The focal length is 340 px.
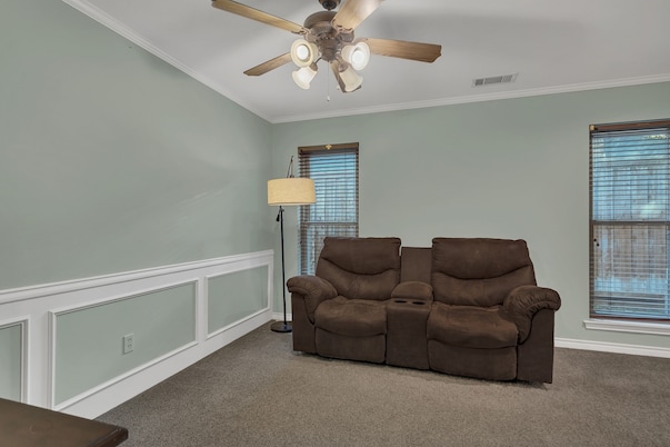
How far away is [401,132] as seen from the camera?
385 cm

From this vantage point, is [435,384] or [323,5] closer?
[323,5]

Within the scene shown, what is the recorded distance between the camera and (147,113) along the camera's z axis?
252cm

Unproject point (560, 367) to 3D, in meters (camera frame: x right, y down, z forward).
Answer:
(1.90, 1.21, 2.85)

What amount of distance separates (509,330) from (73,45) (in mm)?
3421

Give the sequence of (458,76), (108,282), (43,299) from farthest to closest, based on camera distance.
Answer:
(458,76) → (108,282) → (43,299)

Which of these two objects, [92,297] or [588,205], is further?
[588,205]

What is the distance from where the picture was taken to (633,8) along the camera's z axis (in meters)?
2.10

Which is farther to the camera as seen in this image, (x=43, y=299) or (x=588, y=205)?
(x=588, y=205)

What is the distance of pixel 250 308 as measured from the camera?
3.80 metres

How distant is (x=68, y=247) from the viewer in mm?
1994

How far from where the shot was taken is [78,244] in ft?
6.71

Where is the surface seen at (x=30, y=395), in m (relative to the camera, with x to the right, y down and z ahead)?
(-1.60, 0.90, 1.80)

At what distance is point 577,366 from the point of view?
9.40 ft

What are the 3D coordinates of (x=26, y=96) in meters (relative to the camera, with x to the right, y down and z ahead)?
(-1.63, -0.67, 1.80)

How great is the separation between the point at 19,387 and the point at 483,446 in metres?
2.47

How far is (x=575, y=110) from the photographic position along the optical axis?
3.30 meters

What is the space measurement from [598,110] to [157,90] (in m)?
3.95

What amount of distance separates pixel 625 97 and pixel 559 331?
7.66 feet

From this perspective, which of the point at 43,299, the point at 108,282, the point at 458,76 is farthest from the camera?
the point at 458,76

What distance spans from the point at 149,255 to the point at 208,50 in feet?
5.34

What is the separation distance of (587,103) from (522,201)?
1.09 m

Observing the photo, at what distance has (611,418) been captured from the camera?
209cm
